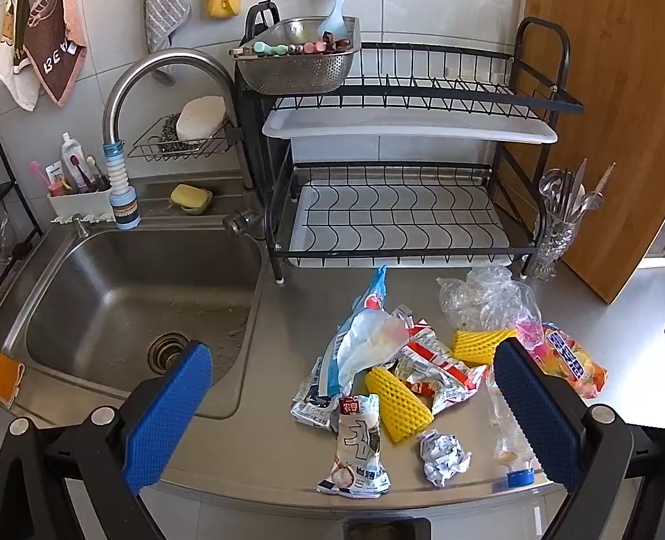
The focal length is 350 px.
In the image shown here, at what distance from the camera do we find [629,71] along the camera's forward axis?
272 mm

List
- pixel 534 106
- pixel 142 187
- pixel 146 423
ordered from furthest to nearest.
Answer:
1. pixel 142 187
2. pixel 534 106
3. pixel 146 423

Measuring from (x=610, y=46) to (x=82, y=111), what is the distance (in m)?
0.987

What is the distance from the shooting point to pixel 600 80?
1.058 ft

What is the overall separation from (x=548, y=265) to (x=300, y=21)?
0.564 meters

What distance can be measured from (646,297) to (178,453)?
79.4 cm

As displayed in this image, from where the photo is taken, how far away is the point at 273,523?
0.863 m

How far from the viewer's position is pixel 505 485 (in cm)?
30.0

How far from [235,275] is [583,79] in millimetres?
757

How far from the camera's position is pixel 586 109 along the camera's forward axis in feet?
1.203

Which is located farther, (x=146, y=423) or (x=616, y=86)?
(x=616, y=86)

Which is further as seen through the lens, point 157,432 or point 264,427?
point 264,427

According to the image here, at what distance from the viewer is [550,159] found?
47.0cm

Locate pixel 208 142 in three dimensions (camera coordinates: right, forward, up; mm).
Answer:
(-195, 486, 193)

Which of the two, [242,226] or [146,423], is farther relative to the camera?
[242,226]

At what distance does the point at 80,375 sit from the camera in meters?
0.627

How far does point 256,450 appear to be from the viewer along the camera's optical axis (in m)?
0.358

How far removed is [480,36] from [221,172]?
0.576 metres

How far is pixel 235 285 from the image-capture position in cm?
76.6

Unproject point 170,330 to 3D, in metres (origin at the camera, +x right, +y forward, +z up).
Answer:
(-0.384, 0.751, -0.146)

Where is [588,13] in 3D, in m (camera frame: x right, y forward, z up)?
(0.354, 0.280, 0.354)

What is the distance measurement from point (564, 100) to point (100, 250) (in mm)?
937

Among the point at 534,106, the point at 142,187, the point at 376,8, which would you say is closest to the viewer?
the point at 534,106
